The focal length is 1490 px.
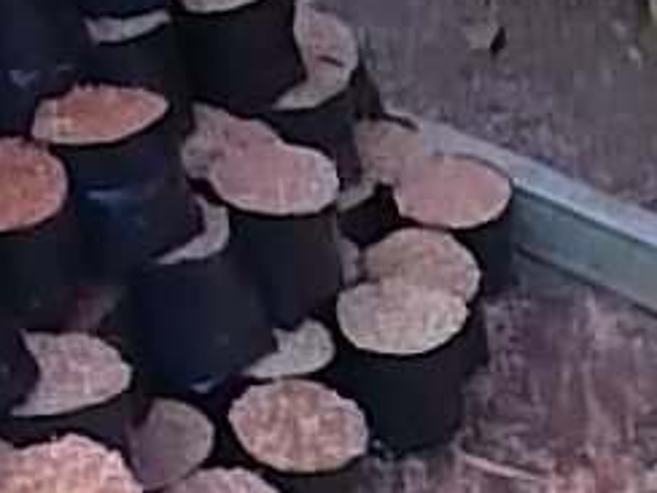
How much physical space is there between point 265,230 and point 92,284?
0.14 meters

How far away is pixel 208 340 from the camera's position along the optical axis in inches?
39.60

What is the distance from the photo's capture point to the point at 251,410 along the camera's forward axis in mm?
1010

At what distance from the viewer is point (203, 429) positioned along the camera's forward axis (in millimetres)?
999

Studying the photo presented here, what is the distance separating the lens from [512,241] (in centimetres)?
129.7

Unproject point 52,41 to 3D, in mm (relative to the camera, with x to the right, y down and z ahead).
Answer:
(-189, -140, 1016)

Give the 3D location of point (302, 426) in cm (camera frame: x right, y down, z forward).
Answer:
(-1.7, 12.0, 99.2)

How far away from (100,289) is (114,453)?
0.561 ft

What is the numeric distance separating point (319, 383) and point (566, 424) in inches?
8.77

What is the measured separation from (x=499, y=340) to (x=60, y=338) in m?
0.43

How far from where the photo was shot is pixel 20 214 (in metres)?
0.91

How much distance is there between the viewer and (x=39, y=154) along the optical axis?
946 mm

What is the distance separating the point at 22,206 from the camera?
0.91 metres

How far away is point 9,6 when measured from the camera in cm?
99.7

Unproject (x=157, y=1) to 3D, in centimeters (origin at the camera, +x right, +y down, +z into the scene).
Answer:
(-12.7, -18.2, 110.3)

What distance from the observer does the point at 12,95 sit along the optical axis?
1.02 meters
